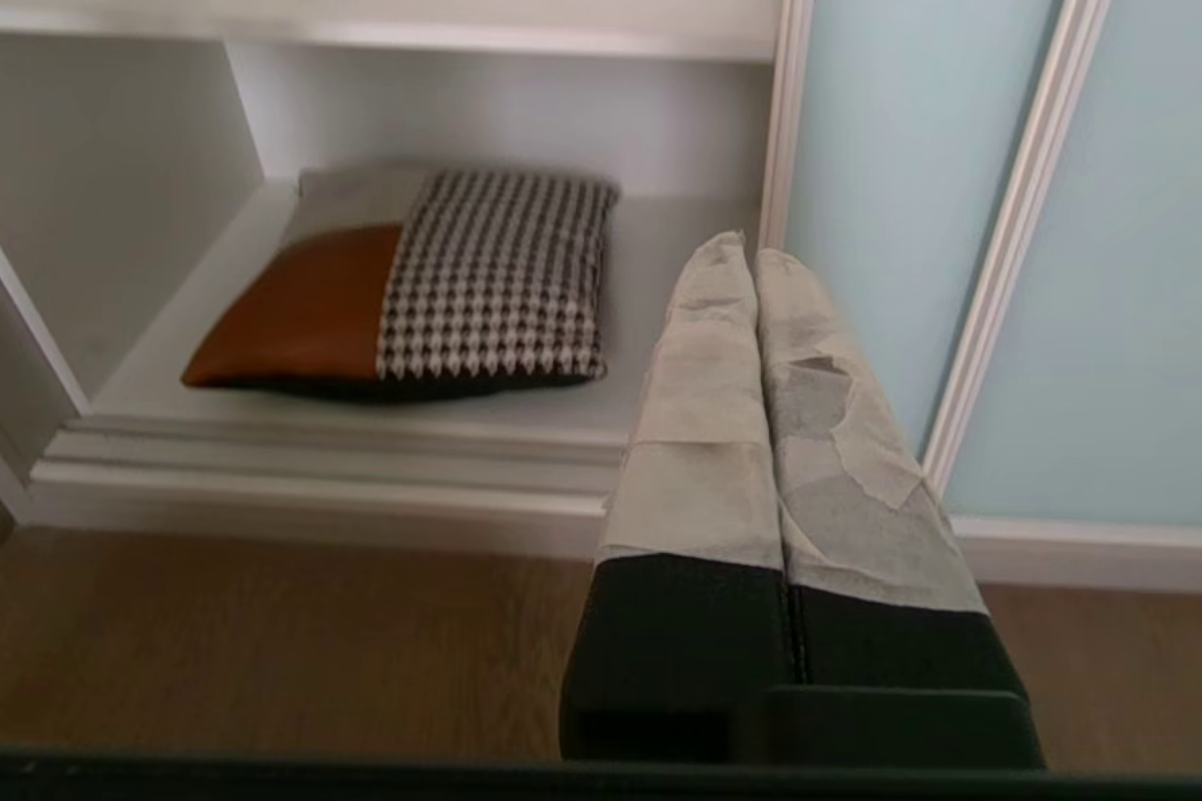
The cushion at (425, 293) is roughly 15.3 in across.
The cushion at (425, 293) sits 37.3 in from the camera.
